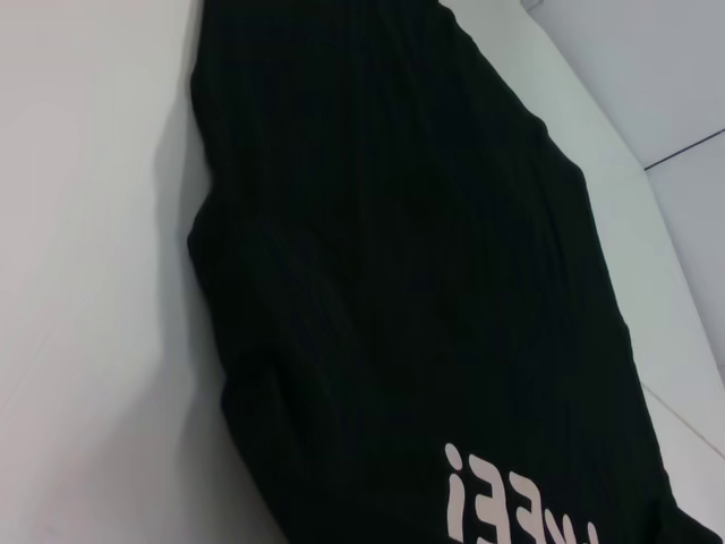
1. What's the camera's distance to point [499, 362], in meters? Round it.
around 0.43 m
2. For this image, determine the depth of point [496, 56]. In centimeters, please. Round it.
around 74 cm
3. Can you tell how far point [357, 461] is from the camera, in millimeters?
around 272 mm
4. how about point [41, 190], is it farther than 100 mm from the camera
yes
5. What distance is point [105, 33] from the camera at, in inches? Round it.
around 11 in
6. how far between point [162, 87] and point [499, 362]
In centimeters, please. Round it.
around 26 cm
